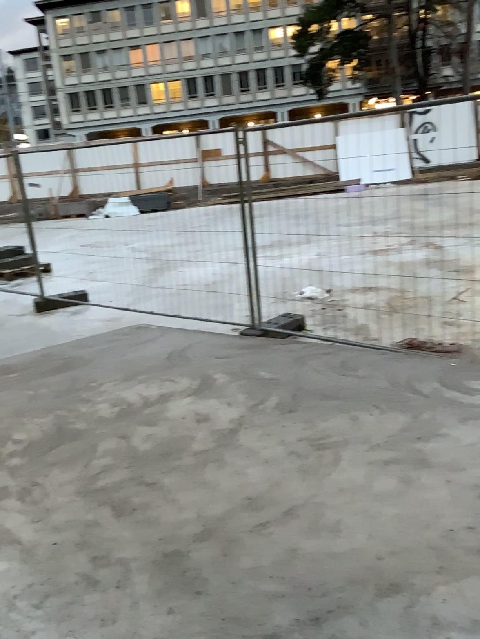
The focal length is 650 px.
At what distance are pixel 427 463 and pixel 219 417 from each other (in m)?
1.36

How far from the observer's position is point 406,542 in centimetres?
239

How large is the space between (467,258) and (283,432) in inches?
71.8

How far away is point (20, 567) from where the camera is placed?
2526 mm

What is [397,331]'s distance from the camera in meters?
4.94

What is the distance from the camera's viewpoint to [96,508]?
9.68ft

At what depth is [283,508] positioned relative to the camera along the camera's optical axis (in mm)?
2763

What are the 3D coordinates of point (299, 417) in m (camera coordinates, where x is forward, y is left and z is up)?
(3.81, -0.34, -0.57)

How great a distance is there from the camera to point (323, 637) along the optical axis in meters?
1.96

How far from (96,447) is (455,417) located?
1.98 metres

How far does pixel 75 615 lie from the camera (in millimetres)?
2184

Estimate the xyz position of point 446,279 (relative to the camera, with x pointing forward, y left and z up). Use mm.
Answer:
(4530, -1436, 276)

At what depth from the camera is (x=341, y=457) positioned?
3.20 metres

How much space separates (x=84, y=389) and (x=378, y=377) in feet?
6.97

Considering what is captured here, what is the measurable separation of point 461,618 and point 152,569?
1071 millimetres

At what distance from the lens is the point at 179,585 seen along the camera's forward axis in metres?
2.29

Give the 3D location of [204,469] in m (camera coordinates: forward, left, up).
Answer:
(3.25, 0.18, -0.74)
